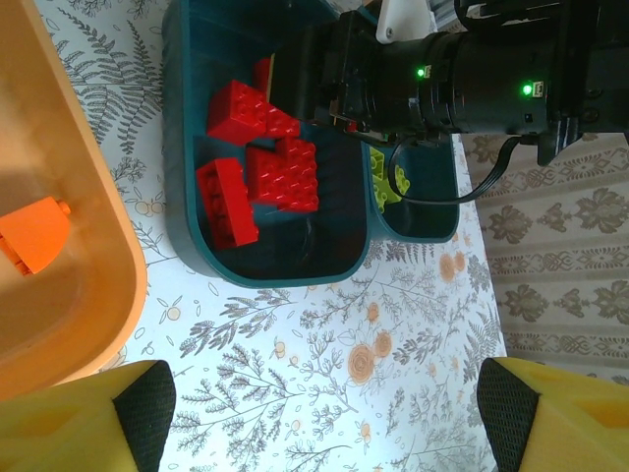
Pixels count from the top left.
closer to camera: pixel (477, 59) or the teal containers near (179, 197)?
Pixel (477, 59).
Need to know the nearer one: the black arm housing near (462, 80) or the red legos near (286, 177).
The black arm housing.
Is the orange container near (99, 296) less than 11 cm out from the lens?
No.
Looking from the camera, how much further away is pixel (290, 104) than pixel (588, 89)?
9 cm.
In terms of distance to the camera, which is greater: pixel (451, 276) or pixel (327, 171)?
Pixel (451, 276).
